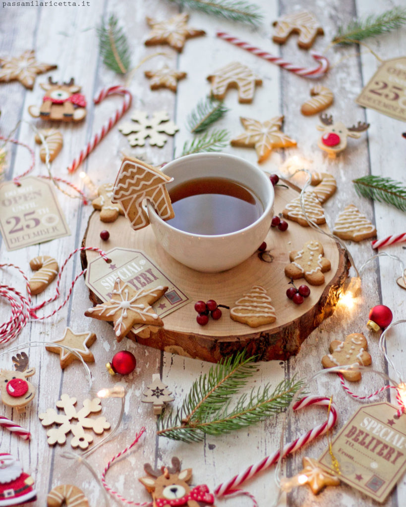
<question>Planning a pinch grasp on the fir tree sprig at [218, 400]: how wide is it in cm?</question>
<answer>It measures about 4.9 cm.</answer>
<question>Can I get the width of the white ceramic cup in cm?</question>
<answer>I'd estimate 9.5 cm.</answer>
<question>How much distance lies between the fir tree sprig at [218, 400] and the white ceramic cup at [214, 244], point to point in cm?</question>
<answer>Straight line: 11.7 cm.</answer>
